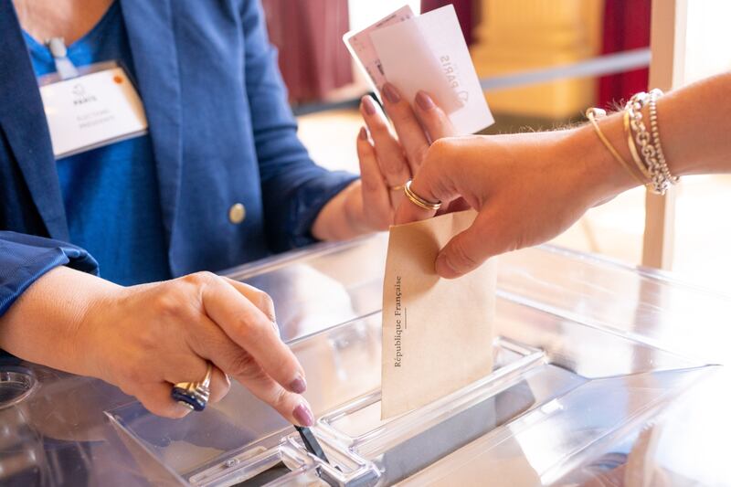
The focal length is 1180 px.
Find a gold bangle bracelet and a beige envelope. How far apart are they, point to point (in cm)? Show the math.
Gold bangle bracelet: at (608, 143), depth ≈ 71.6 cm
Beige envelope: at (432, 318), depth ≈ 77.0 cm
Offset in the image plane ≈ 15.1 cm
Depth offset = 77.0 - 71.6 = 5.4 cm
Distance = √(offset in the image plane² + depth offset²) = √(15.1² + 5.4²) = 16.0 cm
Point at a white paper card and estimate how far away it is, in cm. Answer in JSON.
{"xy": [429, 55], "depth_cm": 87.0}
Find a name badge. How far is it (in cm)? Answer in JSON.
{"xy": [92, 111], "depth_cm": 100.8}
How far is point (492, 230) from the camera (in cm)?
73.1
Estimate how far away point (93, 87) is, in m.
1.01
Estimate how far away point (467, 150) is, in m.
0.74
